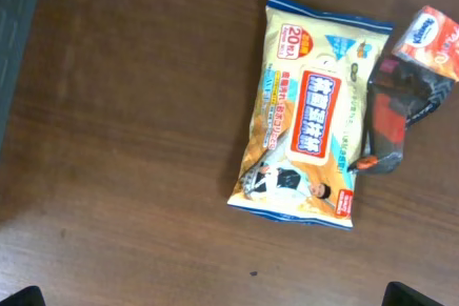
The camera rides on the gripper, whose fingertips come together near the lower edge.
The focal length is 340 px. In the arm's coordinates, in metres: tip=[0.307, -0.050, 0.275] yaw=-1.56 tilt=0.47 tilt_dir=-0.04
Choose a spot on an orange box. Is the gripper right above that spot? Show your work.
Orange box: pixel (447, 40)
Where the gripper would land: (207, 215)
Offset right in the picture ≈ 0.251 m
Offset up in the picture ≈ 0.190 m
Picture right, in the arm's axes = (cos(yaw), sin(yaw)) = (cos(-1.56), sin(-1.56)) = (0.011, -1.000)
Picture up, in the arm's axes = (-sin(yaw), cos(yaw)) = (1.000, 0.011)
Move = offset right * picture right + offset up * picture up = 0.251 * (0.011, -1.000) + 0.190 * (1.000, 0.011) = (0.193, -0.249) m
New position = tip + move = (0.307, -0.050) + (0.193, -0.249) = (0.500, -0.299) m
Distance to move = sqrt(0.193^2 + (-0.249)^2) = 0.315 m
Lined up (within 0.02 m)? 0.315 >= 0.02, so no
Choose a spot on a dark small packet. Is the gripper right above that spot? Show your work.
Dark small packet: pixel (395, 119)
Where the gripper would land: (207, 215)
Offset right in the picture ≈ 0.195 m
Offset up in the picture ≈ 0.106 m
Picture right, in the arm's axes = (cos(yaw), sin(yaw)) = (cos(-1.56), sin(-1.56)) = (0.011, -1.000)
Picture up, in the arm's axes = (-sin(yaw), cos(yaw)) = (1.000, 0.011)
Move = offset right * picture right + offset up * picture up = 0.195 * (0.011, -1.000) + 0.106 * (1.000, 0.011) = (0.108, -0.194) m
New position = tip + move = (0.307, -0.050) + (0.108, -0.194) = (0.415, -0.244) m
Distance to move = sqrt(0.108^2 + (-0.194)^2) = 0.222 m
Lined up (within 0.02 m)? 0.222 >= 0.02, so no
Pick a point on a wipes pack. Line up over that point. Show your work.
Wipes pack: pixel (305, 123)
Where the gripper would land: (207, 215)
Offset right in the picture ≈ 0.099 m
Offset up in the picture ≈ 0.098 m
Picture right, in the arm's axes = (cos(yaw), sin(yaw)) = (cos(-1.56), sin(-1.56)) = (0.011, -1.000)
Picture up, in the arm's axes = (-sin(yaw), cos(yaw)) = (1.000, 0.011)
Move = offset right * picture right + offset up * picture up = 0.099 * (0.011, -1.000) + 0.098 * (1.000, 0.011) = (0.099, -0.098) m
New position = tip + move = (0.307, -0.050) + (0.099, -0.098) = (0.406, -0.148) m
Distance to move = sqrt(0.099^2 + (-0.098)^2) = 0.139 m
Already lined up (within 0.02 m)? 0.139 >= 0.02, so no
